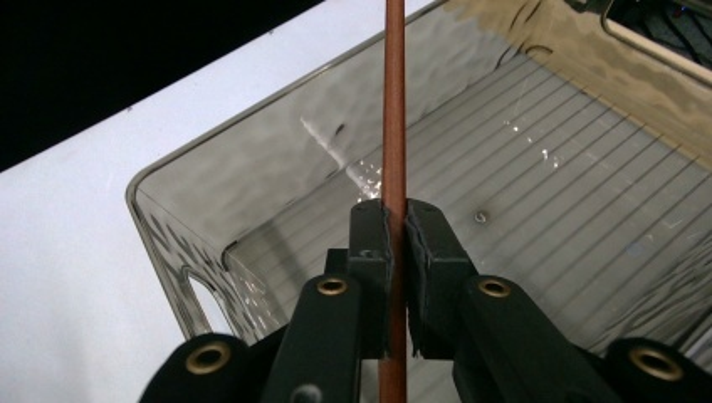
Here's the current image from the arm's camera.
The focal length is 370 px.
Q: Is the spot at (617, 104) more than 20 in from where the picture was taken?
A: no
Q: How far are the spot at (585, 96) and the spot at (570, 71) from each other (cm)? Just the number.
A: 2.2
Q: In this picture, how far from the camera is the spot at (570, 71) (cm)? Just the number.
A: 23.7
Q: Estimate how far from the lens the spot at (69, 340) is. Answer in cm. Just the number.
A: 19.5
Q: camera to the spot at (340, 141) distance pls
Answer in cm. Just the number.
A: 20.4
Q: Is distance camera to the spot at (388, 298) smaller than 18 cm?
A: yes
